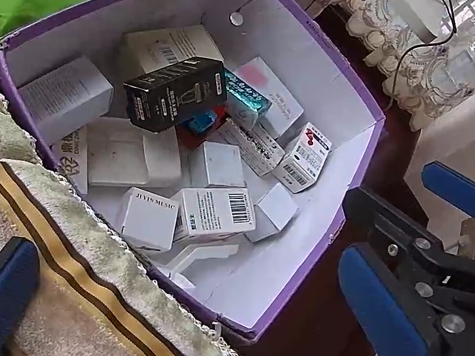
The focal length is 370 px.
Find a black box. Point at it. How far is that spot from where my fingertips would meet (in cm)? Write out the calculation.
Where the fingertips would meet: pixel (187, 231), depth ~ 13.1 cm
Black box: pixel (166, 97), depth ~ 29.5 cm
Ahead = object depth - fingertip depth = 29.5 - 13.1 = 16.4 cm
Right of the fingertips ~ -1.7 cm
Down from the fingertips ~ -6.7 cm
Total distance = sqrt(ahead**2 + right**2 + down**2) = sqrt(16.4**2 + (-1.7)**2 + (-6.7)**2) = 17.8 cm
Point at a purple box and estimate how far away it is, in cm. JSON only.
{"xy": [275, 36], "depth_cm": 41.3}
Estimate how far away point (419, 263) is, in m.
0.10
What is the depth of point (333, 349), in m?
0.89
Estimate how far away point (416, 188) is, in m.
1.32
